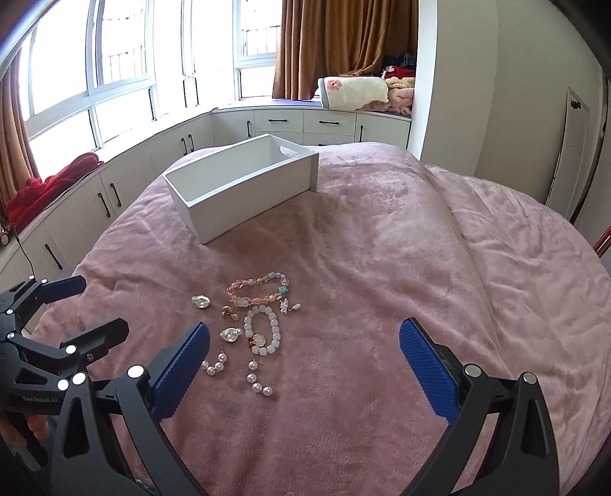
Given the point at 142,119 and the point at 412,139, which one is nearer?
the point at 412,139

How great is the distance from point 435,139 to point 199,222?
122.4 cm

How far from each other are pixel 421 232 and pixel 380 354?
0.207m

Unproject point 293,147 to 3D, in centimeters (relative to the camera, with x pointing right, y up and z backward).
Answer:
(-2.7, 24.4, -49.8)

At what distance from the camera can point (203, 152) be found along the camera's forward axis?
2.270ft

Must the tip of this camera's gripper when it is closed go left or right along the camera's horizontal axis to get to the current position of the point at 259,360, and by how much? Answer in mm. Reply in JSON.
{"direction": "left", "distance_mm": 57}

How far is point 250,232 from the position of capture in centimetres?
42.0

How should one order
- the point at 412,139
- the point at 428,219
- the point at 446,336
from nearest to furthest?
the point at 446,336, the point at 428,219, the point at 412,139

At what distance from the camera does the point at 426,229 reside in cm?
34.6

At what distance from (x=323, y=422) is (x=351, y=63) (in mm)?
2115

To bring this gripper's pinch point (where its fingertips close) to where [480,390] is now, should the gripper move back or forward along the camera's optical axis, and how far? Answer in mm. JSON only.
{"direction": "back", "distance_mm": 77}

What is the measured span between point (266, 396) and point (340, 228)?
29.8 cm

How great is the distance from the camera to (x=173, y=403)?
6.7 cm

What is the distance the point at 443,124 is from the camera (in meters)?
0.944

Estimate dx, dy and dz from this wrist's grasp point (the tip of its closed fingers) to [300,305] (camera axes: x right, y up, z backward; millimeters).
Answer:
(-7, -33, -182)

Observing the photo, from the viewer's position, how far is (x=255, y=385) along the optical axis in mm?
234

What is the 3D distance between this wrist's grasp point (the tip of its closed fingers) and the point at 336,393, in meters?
0.150

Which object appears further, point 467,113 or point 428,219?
point 467,113

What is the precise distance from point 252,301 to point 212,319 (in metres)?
0.063

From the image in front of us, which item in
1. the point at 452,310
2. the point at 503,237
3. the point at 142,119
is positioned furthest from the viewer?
the point at 142,119

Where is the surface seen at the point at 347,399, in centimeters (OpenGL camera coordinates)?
(4.5, -15.6, -21.3)

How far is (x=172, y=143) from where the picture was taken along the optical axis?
3.712 feet

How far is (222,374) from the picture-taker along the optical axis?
0.801 ft

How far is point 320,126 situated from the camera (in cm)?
140.3

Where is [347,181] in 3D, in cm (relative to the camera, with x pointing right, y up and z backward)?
(9.8, 16.5, -51.4)

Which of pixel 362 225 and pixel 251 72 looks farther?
pixel 251 72

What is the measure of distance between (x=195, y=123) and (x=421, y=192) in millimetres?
1507
